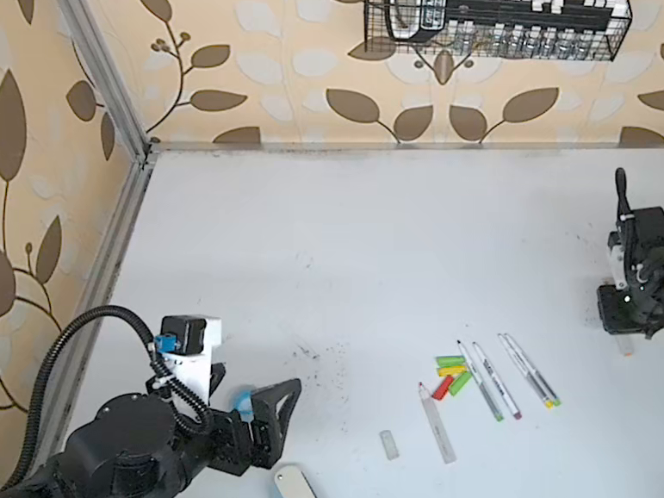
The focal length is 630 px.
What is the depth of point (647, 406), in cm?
91.0
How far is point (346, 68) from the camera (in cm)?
113.8
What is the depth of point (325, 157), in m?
1.238
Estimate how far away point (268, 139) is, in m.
1.277
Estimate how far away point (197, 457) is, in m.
0.543
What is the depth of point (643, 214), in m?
0.805
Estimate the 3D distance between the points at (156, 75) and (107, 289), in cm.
39.6
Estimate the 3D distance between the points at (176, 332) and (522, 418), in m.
0.536
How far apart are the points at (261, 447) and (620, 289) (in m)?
0.532
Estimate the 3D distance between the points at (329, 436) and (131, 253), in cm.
49.0
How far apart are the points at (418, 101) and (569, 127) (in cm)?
30.1
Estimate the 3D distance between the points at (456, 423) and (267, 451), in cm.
38.5
